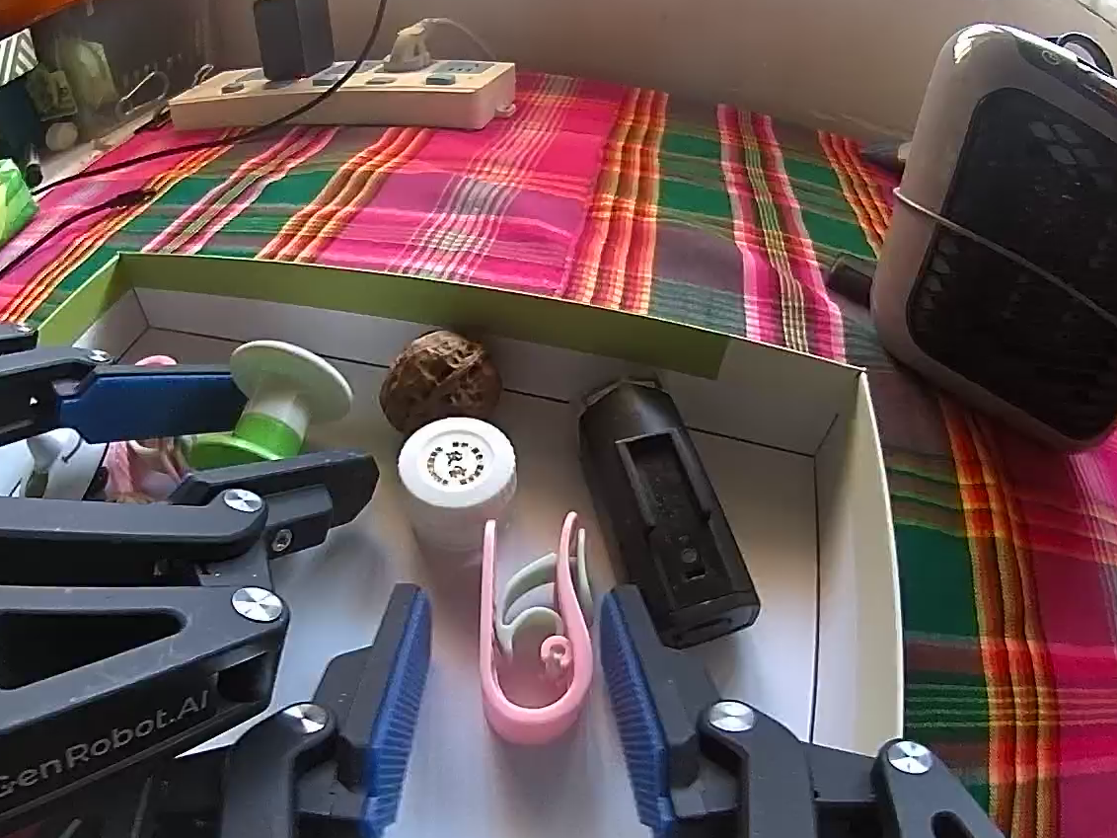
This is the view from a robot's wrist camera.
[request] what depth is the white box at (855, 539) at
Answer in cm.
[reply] Measured from the camera, the white box at (855, 539) is 12.0 cm away.
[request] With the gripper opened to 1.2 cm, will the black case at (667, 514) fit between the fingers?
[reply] no
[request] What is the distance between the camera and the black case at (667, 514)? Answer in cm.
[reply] Relative to the camera, the black case at (667, 514) sits at a depth of 12.4 cm.
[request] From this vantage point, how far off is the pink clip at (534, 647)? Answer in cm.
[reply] From the viewpoint of this photo, the pink clip at (534, 647) is 11.4 cm away.
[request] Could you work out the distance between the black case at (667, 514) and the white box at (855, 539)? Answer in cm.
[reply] The estimated distance from the white box at (855, 539) to the black case at (667, 514) is 4.5 cm.
